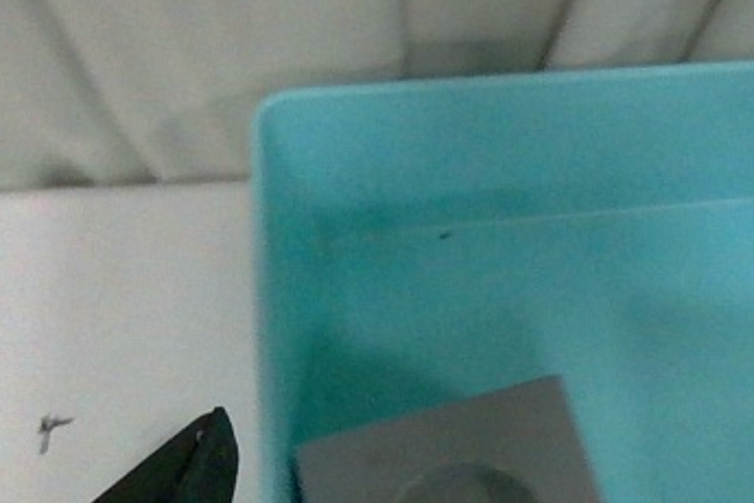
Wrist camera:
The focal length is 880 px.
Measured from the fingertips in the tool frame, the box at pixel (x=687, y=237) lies 83 millimeters to the right, 137 millimeters down and 281 millimeters forward.
